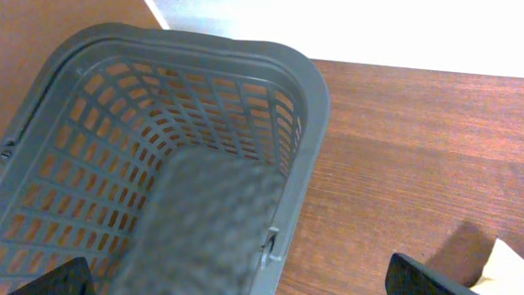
Operator: Is the gripper currently to the right of the basket located at (157,152), so that it must move left? (yes/no)
Robot: yes
Operator: Compute the distance along the gripper's forward axis from the finger tips to the basket located at (157,152). Roughly is fine. Tell me briefly.
Robot: 16 inches ahead.
